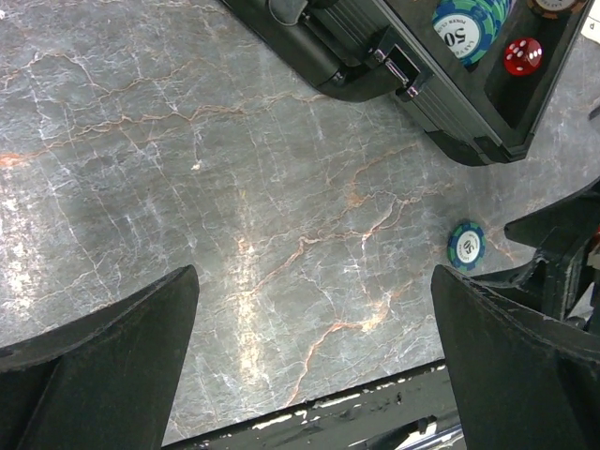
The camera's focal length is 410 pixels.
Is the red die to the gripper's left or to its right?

right

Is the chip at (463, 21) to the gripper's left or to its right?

right

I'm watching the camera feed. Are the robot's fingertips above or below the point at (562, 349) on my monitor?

above

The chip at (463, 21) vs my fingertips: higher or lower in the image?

higher

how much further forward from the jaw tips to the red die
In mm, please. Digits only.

175

